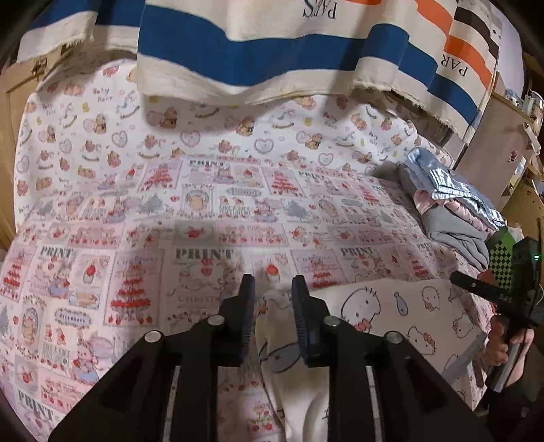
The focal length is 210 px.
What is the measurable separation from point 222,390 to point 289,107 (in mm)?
365

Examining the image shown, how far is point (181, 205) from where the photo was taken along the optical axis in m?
0.213

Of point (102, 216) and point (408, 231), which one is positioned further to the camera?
point (408, 231)

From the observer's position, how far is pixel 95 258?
14.4 cm

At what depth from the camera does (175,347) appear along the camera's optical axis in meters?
0.063

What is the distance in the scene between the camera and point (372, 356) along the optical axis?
0.203 ft

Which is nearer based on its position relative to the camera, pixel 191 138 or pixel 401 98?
pixel 191 138

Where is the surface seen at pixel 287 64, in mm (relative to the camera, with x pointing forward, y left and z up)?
(221, -23, 221)

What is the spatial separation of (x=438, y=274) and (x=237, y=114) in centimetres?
41.5

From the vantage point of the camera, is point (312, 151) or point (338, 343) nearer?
point (338, 343)

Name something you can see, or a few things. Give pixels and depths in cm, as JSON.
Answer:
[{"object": "pants", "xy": [401, 316], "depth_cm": 14.7}, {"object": "bed", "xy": [204, 210], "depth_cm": 21.7}]

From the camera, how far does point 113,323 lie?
113 millimetres

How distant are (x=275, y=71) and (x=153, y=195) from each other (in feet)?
0.714

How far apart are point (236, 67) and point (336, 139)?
9.60 inches

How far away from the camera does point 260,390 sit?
0.109m

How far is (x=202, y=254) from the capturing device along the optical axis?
0.178 metres

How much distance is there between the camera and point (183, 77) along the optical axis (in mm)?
176

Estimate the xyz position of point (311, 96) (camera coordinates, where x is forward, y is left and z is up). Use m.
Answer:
(0.288, -0.066, 0.213)
